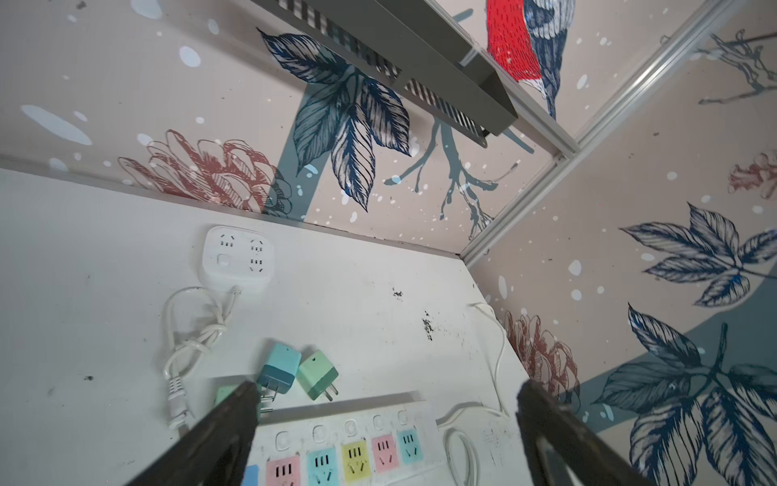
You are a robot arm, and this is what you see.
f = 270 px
> Would it be wrong to call the teal rounded plastic plug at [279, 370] the smaller one compared with the white square socket?
no
> If one were laid flat on top of the other, which could completely hide the other from above, the teal rounded plastic plug or the white square socket?
the white square socket
> After an up-down flip of the picture, where would the teal rounded plastic plug sit relative to the white plastic power strip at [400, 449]: left or right?
left
> Turning the image 90 degrees clockwise, in which half would the white square socket land, top or bottom?
top
> Someone directly in front of the camera, looking back at it, wants to face the white square socket. Should they turn left or right?
right
> Which way, left or right in the image, would the teal rounded plastic plug be shoved if the white plastic power strip were pushed straight into it?
left
